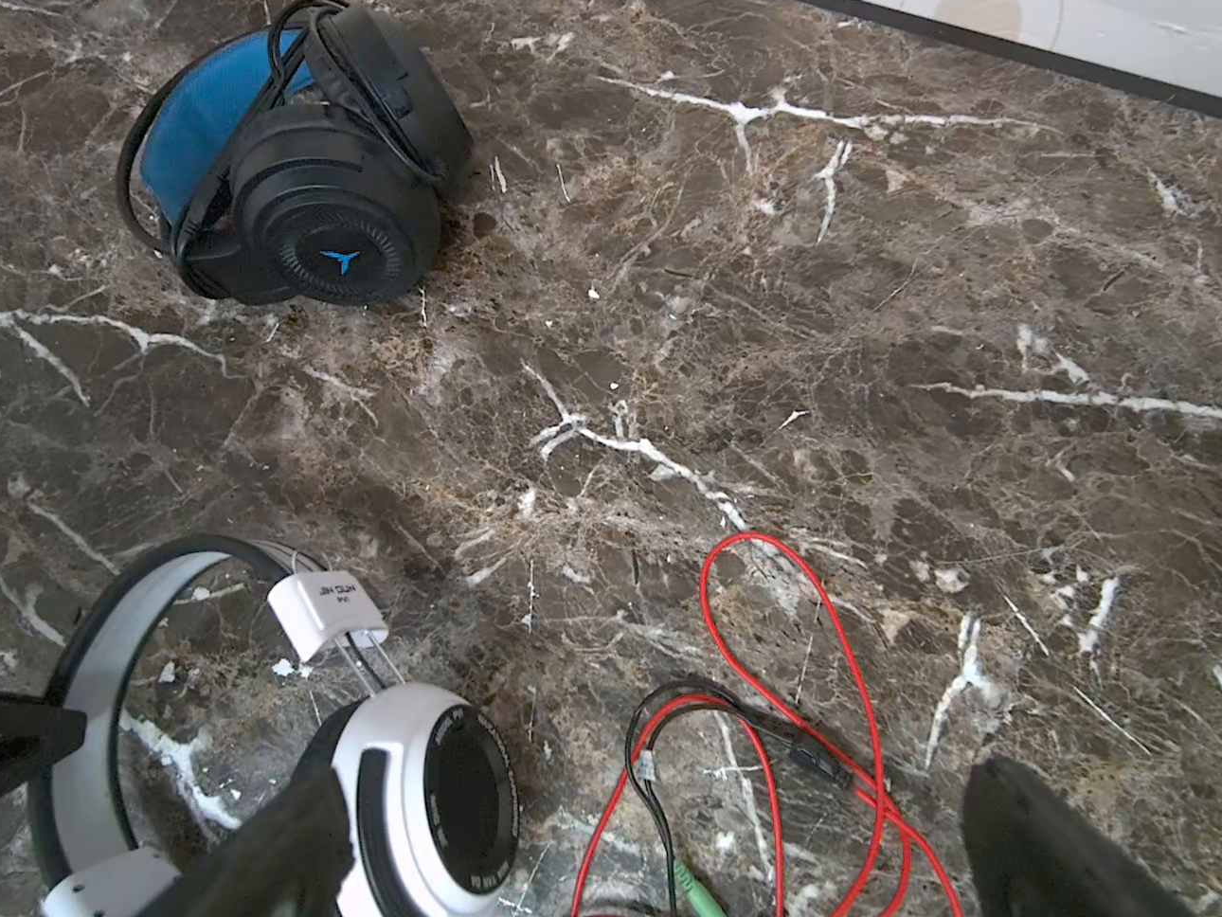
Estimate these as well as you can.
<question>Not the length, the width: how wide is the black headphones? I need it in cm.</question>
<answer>about 17 cm</answer>
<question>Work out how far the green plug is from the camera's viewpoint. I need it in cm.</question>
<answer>about 29 cm</answer>
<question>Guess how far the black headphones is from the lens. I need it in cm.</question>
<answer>about 31 cm</answer>
